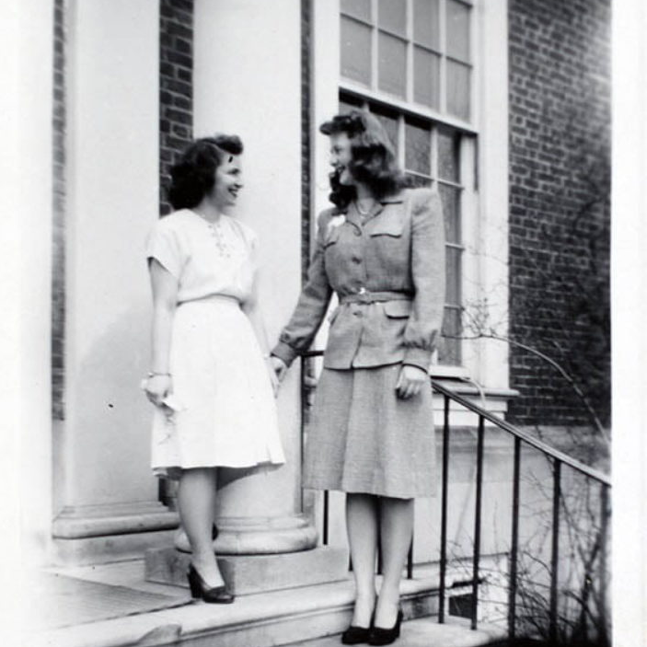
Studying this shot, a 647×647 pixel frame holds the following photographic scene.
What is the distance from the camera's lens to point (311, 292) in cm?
402

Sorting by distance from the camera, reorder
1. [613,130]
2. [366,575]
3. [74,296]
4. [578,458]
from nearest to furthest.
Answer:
[613,130] → [366,575] → [74,296] → [578,458]

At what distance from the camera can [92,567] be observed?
14.8ft

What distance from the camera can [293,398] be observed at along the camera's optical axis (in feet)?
13.7

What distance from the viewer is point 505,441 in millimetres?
6769

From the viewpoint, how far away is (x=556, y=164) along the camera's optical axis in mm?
7386

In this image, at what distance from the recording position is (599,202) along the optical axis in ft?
24.8

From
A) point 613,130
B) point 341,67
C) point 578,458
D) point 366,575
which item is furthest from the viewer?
point 578,458

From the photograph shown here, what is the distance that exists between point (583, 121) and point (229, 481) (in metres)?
4.77

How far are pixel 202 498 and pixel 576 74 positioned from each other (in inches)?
202

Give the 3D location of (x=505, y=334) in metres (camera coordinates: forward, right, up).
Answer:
(6.93, 1.22, -0.07)

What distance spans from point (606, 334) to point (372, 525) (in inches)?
166

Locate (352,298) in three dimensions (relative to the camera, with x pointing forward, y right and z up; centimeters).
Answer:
(379, 11, 9)

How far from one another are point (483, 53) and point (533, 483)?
2841mm

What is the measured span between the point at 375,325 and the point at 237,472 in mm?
782

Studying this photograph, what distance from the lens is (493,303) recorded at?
6.89 m

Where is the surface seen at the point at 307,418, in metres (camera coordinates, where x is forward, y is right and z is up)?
(5.56, -0.08, -0.51)

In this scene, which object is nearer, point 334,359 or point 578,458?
point 334,359

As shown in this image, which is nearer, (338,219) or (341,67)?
(338,219)

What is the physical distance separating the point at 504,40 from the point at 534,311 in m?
1.85

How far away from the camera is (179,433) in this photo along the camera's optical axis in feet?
12.1

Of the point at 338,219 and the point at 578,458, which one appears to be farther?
the point at 578,458

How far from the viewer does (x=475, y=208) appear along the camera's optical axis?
22.7 ft
